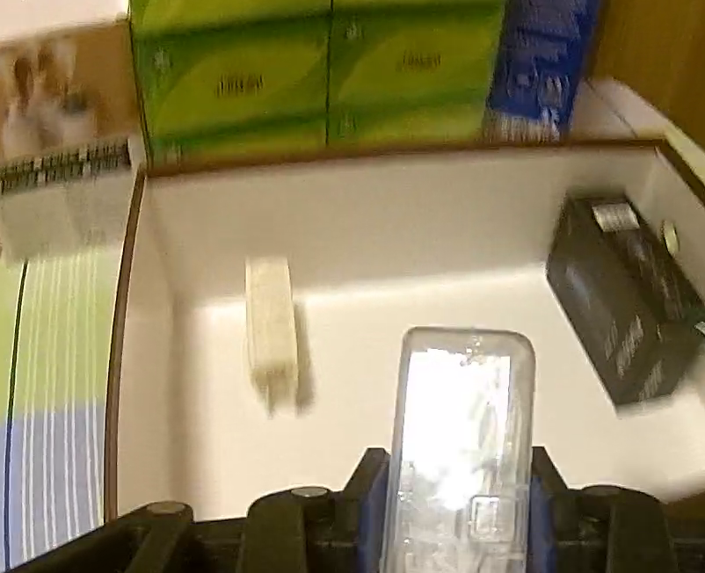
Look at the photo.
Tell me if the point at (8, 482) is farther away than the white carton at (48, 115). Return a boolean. False
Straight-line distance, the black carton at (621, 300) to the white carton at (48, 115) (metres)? 0.389
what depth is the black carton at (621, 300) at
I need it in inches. 14.3
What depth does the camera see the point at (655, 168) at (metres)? 0.412
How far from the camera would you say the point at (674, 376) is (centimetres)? 36.5
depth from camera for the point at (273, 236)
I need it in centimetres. 41.6
